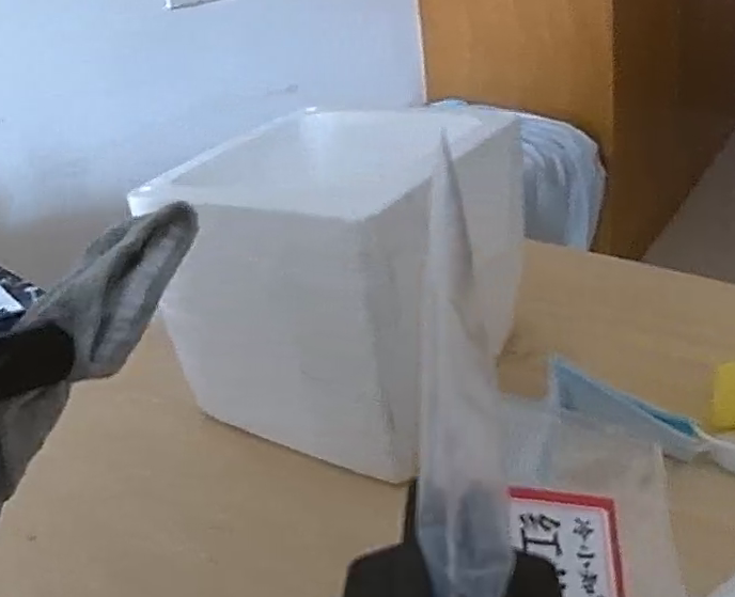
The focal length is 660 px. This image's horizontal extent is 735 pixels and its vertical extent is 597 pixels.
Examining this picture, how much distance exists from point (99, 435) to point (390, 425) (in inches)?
8.74

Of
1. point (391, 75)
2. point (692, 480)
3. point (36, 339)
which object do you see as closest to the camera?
point (36, 339)

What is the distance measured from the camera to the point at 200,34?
1250mm

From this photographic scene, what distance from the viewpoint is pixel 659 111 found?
1898 millimetres

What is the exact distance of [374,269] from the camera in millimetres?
287

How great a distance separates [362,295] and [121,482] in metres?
0.209

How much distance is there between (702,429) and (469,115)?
23.6 cm

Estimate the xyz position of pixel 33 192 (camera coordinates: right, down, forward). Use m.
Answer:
(-0.602, -0.192, 1.056)

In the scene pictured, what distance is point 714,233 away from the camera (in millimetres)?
2171

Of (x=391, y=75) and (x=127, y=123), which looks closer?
(x=127, y=123)

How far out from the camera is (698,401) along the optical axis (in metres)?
0.363

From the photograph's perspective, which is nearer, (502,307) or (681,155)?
(502,307)

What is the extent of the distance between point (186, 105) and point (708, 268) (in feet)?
5.530

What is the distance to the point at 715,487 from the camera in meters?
0.302

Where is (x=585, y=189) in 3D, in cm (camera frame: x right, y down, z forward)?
(54.3, -27.8, 156.6)

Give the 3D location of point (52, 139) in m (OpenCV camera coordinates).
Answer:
(-0.573, -0.287, 1.062)

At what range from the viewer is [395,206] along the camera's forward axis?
281mm

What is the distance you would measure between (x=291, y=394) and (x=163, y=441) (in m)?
0.113

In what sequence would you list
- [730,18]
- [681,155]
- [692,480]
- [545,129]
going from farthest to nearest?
[730,18], [681,155], [545,129], [692,480]

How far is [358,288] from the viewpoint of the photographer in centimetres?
29.1

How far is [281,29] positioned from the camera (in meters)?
1.409

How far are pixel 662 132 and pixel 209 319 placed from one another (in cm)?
202.5
